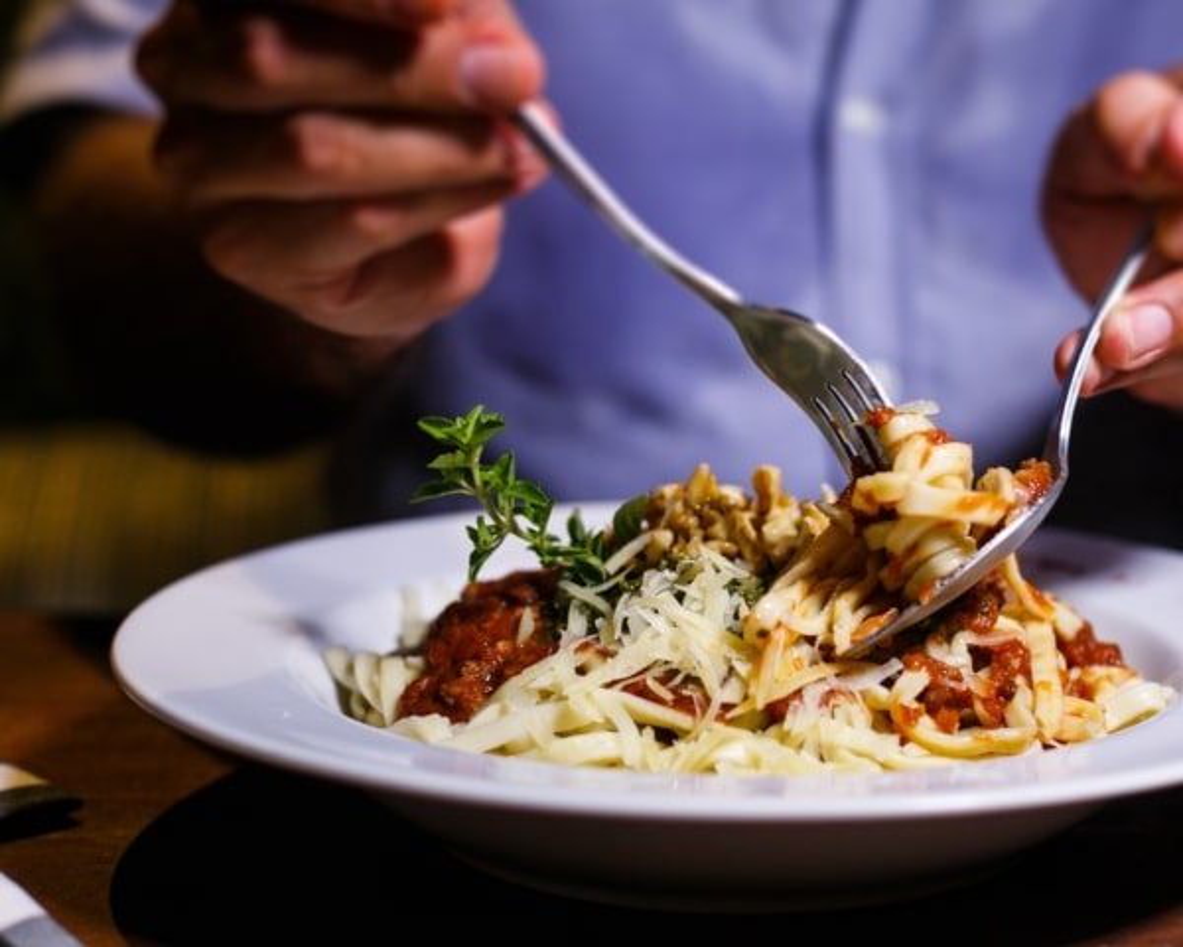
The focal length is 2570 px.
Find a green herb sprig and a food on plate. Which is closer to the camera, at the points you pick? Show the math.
Green herb sprig: at (513, 502), depth ~ 60.7 cm
Food on plate: at (746, 622), depth ~ 55.0 cm
Compare the depths: 55.0 < 60.7
Closer to the camera: food on plate
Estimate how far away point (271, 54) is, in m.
0.610
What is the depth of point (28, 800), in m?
0.552
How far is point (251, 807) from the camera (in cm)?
56.4
